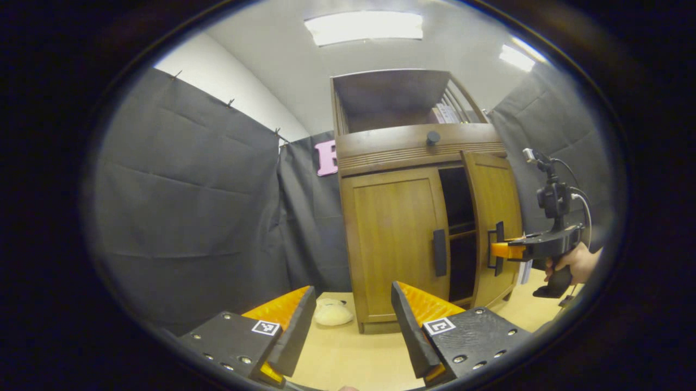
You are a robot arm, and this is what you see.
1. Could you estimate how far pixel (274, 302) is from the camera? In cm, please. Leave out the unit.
9.0
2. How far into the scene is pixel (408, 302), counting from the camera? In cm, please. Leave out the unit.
9.1
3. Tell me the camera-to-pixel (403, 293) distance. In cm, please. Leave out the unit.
10.5
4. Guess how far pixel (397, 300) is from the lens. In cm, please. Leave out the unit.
10.3
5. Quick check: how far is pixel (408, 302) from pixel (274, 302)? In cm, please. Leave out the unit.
9.0
